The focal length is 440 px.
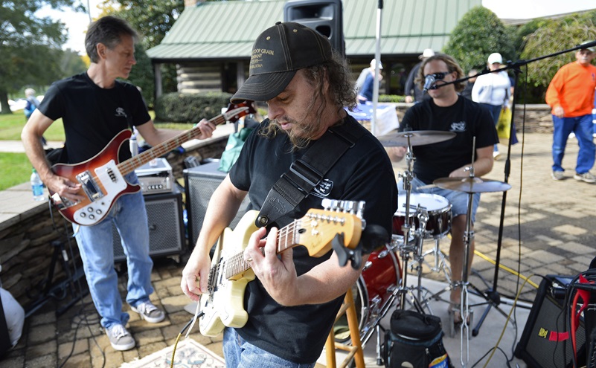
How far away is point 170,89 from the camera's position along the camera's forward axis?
78.7 ft

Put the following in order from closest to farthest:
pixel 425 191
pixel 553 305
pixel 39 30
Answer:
1. pixel 553 305
2. pixel 425 191
3. pixel 39 30

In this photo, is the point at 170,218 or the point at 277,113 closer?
the point at 277,113

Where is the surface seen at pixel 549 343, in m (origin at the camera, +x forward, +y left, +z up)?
(2.49, -1.43, -0.91)

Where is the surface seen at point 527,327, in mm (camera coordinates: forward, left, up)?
(2721, -1429, -895)

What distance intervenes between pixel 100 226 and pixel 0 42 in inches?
247

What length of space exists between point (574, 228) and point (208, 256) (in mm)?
5001

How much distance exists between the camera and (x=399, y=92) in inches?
635

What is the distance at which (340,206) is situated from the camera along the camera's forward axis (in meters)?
1.12

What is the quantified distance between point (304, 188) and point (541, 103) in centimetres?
1576

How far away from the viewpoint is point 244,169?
1.78 metres

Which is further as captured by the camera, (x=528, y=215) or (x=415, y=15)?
(x=415, y=15)

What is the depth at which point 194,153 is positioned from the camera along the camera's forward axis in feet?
21.9

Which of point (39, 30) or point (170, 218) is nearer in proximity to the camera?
point (170, 218)

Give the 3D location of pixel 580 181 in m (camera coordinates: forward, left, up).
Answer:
(7.22, -4.68, 0.04)

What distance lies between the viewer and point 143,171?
4.15 meters

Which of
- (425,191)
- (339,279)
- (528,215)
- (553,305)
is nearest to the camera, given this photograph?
(339,279)

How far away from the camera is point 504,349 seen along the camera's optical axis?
2969mm

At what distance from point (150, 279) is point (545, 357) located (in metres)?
3.00

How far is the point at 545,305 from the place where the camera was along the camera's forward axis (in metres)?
2.57

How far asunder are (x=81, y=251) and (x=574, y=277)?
3.00 m

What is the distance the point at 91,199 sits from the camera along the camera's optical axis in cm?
286

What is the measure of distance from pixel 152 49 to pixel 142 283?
1619 centimetres
